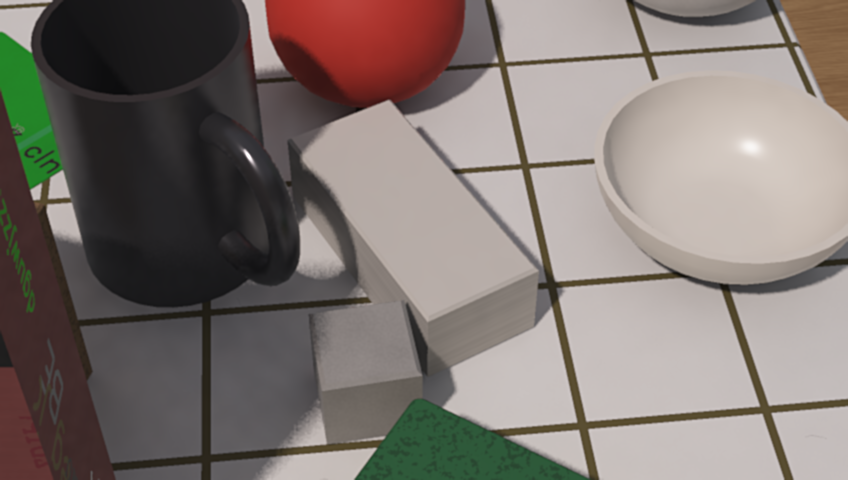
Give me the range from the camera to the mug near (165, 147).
16.5 inches
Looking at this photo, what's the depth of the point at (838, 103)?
59.6 inches
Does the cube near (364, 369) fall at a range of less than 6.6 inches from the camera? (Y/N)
N
